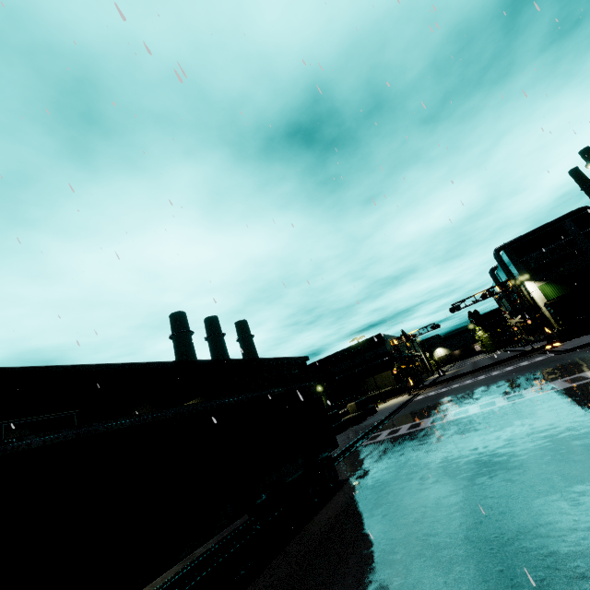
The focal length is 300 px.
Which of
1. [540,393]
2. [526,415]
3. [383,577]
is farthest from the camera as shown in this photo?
[540,393]

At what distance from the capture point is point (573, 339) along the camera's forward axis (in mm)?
34250

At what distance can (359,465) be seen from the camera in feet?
44.5

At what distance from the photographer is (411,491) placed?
27.4 feet

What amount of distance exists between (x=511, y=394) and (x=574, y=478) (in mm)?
13289

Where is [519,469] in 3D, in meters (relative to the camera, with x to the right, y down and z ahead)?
(5.56, 4.33, 7.31)

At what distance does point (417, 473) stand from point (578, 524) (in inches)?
216

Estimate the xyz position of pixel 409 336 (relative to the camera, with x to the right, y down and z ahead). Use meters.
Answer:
(19.49, 6.97, 50.09)

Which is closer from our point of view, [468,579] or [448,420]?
[468,579]

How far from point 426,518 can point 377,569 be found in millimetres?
1845

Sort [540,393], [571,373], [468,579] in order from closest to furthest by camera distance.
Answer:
[468,579], [540,393], [571,373]

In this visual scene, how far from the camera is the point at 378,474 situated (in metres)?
11.1

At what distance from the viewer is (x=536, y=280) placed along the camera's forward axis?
44.0m

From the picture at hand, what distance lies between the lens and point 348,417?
94.8 feet

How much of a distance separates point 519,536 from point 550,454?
3.80m

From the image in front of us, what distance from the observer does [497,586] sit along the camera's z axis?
160 inches

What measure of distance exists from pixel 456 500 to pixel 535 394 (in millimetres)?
11598

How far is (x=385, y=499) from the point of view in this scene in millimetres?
8508

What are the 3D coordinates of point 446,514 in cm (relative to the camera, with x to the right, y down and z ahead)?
(331, 480, 644)

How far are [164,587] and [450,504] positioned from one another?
23.6 ft

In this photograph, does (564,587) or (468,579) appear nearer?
(564,587)

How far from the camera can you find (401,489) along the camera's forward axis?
8.84 meters

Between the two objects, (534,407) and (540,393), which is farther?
(540,393)
